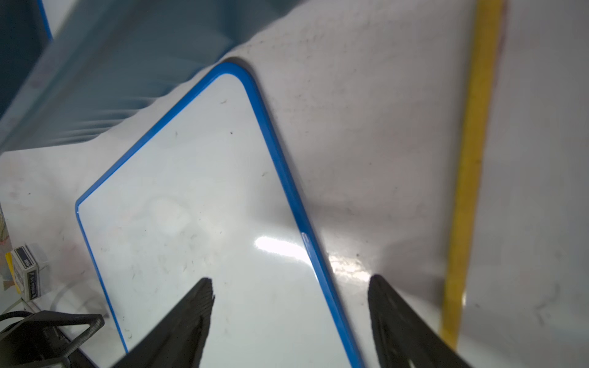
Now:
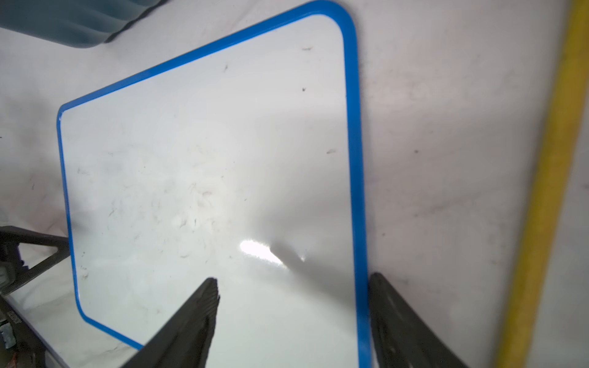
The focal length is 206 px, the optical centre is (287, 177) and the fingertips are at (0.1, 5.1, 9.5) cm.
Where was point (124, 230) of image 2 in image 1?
[146, 288]
